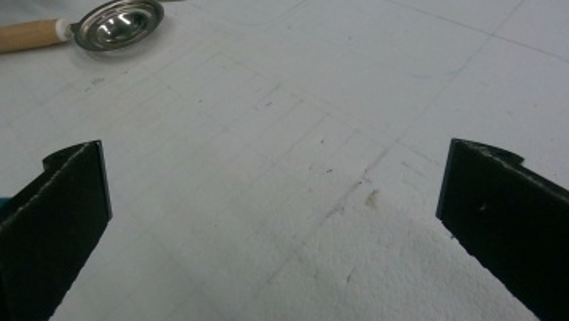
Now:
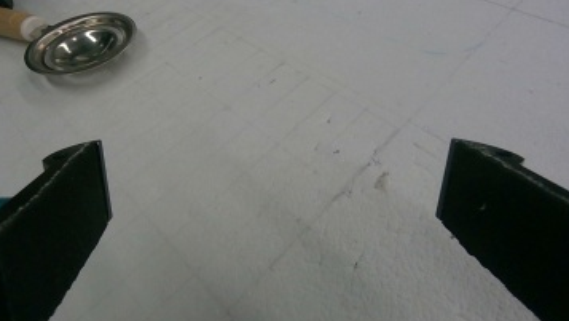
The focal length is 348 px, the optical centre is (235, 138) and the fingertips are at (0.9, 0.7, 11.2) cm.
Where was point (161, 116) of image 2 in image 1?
[163, 138]
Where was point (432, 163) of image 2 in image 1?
[419, 181]
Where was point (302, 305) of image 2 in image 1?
[298, 317]
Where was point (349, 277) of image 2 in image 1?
[343, 289]
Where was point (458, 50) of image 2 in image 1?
[442, 73]
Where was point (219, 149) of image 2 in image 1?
[218, 169]
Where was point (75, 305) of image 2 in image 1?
[84, 317]
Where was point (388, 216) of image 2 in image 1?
[378, 231]
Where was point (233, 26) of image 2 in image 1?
[231, 51]
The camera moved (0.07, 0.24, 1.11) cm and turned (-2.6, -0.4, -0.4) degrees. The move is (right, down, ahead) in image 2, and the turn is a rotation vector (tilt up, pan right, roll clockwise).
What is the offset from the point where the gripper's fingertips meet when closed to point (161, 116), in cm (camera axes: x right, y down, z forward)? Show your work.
Match in image 1: (163, 138)
Lens distortion: small
Corrected for the turn = (163, 138) rotated by (2.6, 0.4, 0.4) degrees = (166, 122)
Disparity in y = 122 − 116 = 6 px, too small to triangulate
Estimated depth ≈ 19.8 cm
Right of the camera = (x − centre x) × depth / focal length = (161 − 235) × 19.8 / 348 = -4.2 cm
Down from the camera = (y − centre y) × depth / focal length = (116 − 138) × 19.8 / 348 = -1.3 cm
Offset = (right, down, depth) − fingertips = (-4.2, -1.3, 19.8) − (0.9, 0.7, 11.2) = (-5.1, -2.0, 8.6) cm
Between the fingers? no
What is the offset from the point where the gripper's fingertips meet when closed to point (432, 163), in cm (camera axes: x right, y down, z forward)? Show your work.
Match in image 1: (419, 181)
Lens distortion: small
Corrected for the turn = (419, 181) rotated by (2.6, 0.4, 0.4) degrees = (421, 166)
Disparity in x = 421 − 432 = -11 px
Pixels from centre = 421 − 235 = 186 px
Depth = (focal length × move right − pixels from centre × move ahead) / disparity = (348 × 0.07 − 186 × 1.11) / (-11) = (24.36 − 206.46) / (-11) = -182.1 / (-11) = 16.6 cm
Right of the camera = (x − centre x) × depth / focal length = (432 − 235) × 16.6 / 348 = 9.4 cm
Down from the camera = (y − centre y) × depth / focal length = (163 − 138) × 16.6 / 348 = 1.2 cm
Offset = (right, down, depth) − fingertips = (9.4, 1.2, 16.6) − (0.9, 0.7, 11.2) = (8.5, 0.5, 5.4) cm
Between the fingers? no
